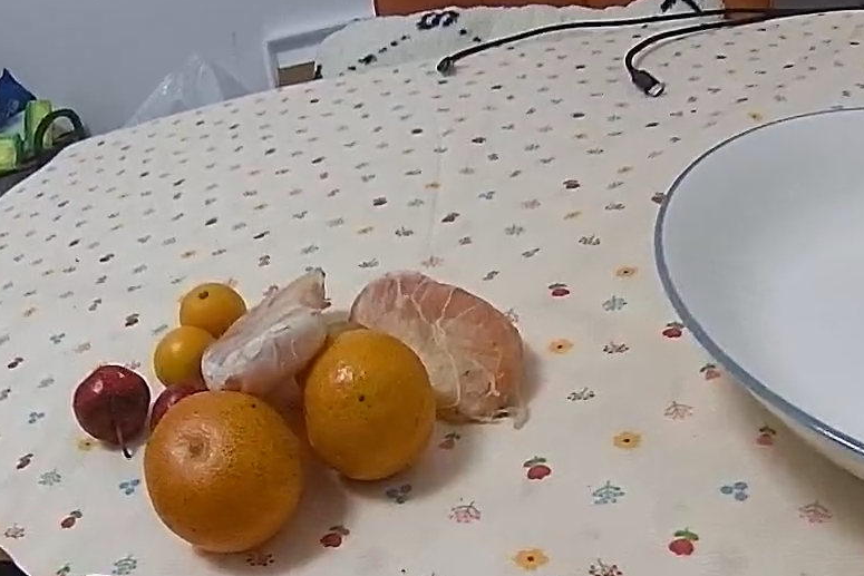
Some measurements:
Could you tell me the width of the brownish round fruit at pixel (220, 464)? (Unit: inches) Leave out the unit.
1.6
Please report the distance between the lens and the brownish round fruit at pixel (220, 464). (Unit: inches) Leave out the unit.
8.1
